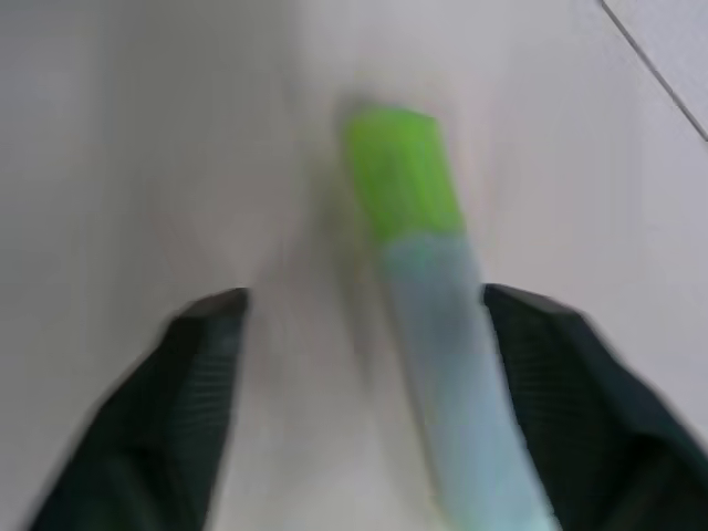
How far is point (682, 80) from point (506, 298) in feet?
0.521

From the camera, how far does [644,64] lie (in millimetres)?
174

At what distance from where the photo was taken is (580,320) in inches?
2.87

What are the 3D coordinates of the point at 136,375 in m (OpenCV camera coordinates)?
(-0.032, 0.017, 0.066)

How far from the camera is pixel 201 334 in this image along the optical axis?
0.071 meters

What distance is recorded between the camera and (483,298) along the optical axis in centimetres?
9.8

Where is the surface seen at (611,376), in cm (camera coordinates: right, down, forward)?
(3.9, 1.6, 6.3)

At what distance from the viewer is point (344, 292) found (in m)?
0.113

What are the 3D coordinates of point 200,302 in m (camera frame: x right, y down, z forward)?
(-0.029, 0.007, 0.086)

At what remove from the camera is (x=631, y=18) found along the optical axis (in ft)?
0.560

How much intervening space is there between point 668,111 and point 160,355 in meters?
0.209

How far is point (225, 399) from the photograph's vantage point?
0.258 ft

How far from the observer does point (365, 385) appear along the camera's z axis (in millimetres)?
111

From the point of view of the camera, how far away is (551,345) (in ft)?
0.236
